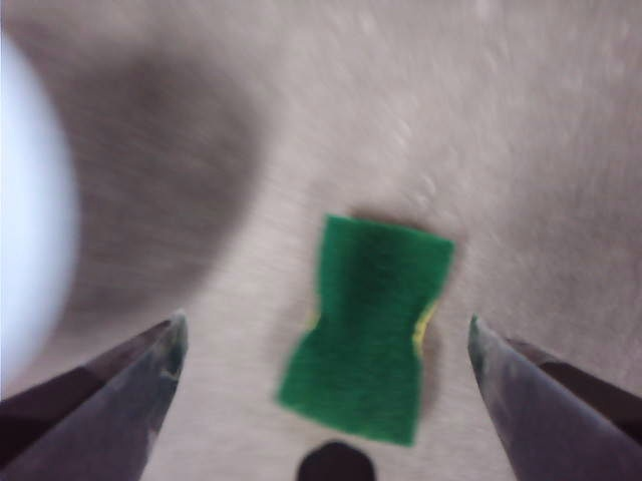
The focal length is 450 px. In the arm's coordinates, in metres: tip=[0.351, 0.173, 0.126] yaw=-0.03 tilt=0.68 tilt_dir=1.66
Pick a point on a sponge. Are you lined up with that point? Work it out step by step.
Sponge: pixel (353, 375)
Going straight down, the gripper lands at: (342, 346)
Gap right in the image ~ 0.005 m
Gap up in the image ~ -0.013 m
Image right, in the arm's axes = (cos(yaw), sin(yaw)) = (cos(-0.03), sin(-0.03)) = (1.000, -0.030)
Image up, in the arm's axes = (-sin(yaw), cos(yaw)) = (0.030, 1.000)
Move = gap right * image right + gap up * image up = 0.005 * (1.000, -0.030) + (-0.013) * (0.030, 1.000) = (0.005, -0.013) m
New position = tip + move = (0.351, 0.173) + (0.005, -0.013) = (0.356, 0.160) m
Length of the move = sqrt(0.005**2 + (-0.013)**2) = 0.014 m
Lined up (within 0.02 m)? 0.014 < 0.02, so yes
